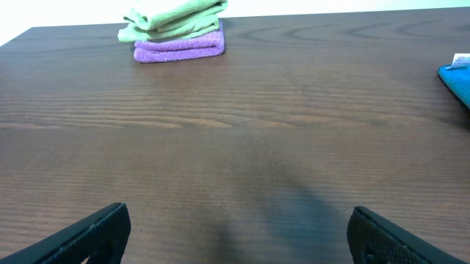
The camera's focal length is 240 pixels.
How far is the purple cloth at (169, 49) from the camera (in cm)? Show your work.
Physical size ≈ 15.5 cm
Opposite edges: (134, 58), (223, 37)
Apparent size = sqrt((223 - 134)^2 + (58 - 37)^2) = 91 px
Distance = focal length * physical size / apparent size = 240 * 15.5 / 91 = 40.9 cm
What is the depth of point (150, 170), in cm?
24.9
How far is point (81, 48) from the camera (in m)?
0.476
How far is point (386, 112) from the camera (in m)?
0.286
